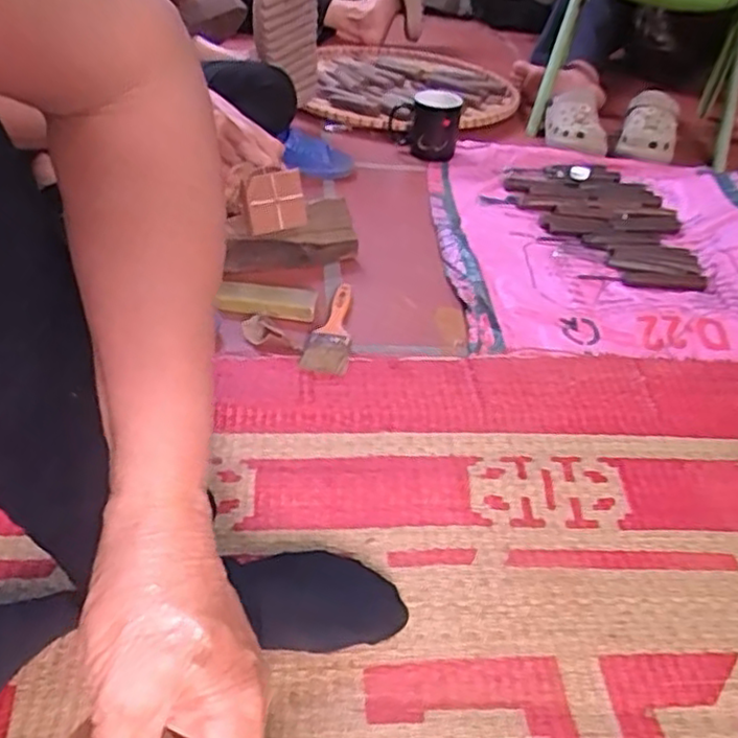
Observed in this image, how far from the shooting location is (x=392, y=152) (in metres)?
1.189

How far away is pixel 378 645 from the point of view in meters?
0.512

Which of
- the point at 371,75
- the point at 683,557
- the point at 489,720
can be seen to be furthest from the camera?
the point at 371,75

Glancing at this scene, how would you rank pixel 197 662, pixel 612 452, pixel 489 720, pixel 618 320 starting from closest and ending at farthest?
pixel 197 662
pixel 489 720
pixel 612 452
pixel 618 320

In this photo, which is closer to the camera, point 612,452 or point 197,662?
point 197,662

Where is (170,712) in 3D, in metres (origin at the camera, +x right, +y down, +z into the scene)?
(-0.071, 0.122, 0.251)

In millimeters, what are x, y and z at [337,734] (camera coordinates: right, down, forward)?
(-21, 238, 459)

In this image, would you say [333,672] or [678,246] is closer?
[333,672]

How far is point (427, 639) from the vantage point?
52.1cm

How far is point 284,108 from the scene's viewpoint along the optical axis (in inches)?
42.64

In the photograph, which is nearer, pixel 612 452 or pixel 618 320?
pixel 612 452

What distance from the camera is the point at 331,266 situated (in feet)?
2.935

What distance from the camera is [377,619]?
1.653 feet

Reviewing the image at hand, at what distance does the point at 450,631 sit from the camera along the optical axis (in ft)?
1.725

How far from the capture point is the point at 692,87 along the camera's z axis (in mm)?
1566

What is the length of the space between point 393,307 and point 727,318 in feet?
1.299

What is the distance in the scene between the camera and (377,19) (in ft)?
4.810

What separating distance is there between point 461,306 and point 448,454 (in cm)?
24.0

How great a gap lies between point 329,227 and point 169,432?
2.118 ft

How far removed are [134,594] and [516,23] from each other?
1.781 metres

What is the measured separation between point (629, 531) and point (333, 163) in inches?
27.59

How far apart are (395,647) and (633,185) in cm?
88.5

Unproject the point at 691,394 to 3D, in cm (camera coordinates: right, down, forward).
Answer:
(33.8, 2.7, 73.9)
